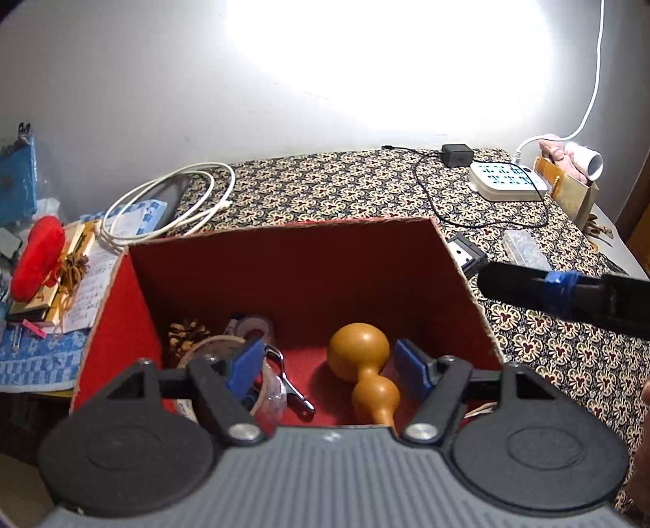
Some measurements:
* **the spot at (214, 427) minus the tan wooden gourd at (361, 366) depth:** -17.9 cm
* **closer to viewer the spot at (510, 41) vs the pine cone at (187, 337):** the pine cone at (187, 337)
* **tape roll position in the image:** (254, 326)
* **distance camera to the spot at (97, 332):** 17.2 cm
